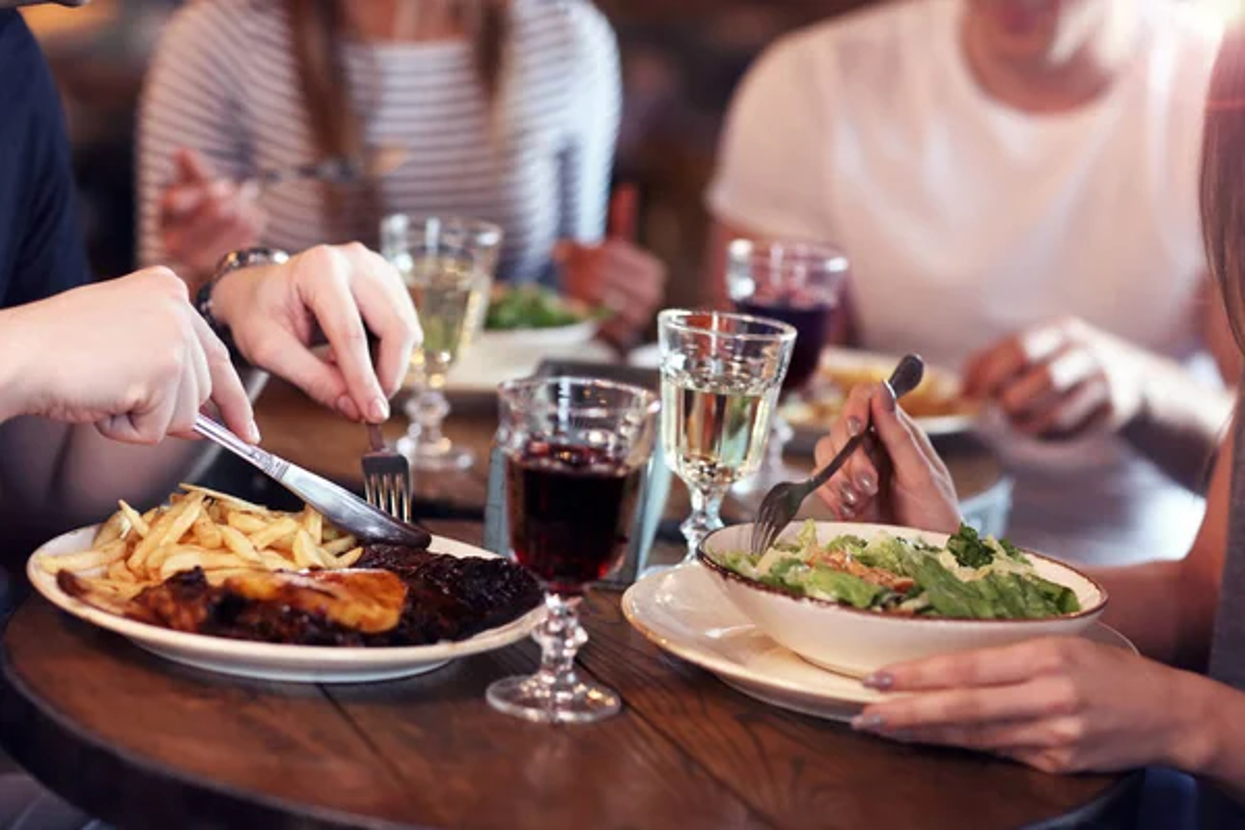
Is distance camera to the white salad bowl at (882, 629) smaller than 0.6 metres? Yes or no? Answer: no
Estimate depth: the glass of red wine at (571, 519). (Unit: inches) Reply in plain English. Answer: The z-distance from the camera to the glass of red wine at (571, 519) is 49.9 inches.
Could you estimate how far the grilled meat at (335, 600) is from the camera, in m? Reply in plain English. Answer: From the viewpoint of this photo, the grilled meat at (335, 600) is 1.284 metres away.
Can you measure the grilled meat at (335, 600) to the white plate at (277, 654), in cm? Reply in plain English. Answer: The segment joining the grilled meat at (335, 600) and the white plate at (277, 654) has a length of 4.5 centimetres.
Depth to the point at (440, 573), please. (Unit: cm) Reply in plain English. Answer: Seen from the camera, the point at (440, 573) lies at a depth of 135.8 centimetres.
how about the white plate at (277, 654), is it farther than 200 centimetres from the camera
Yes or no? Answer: no
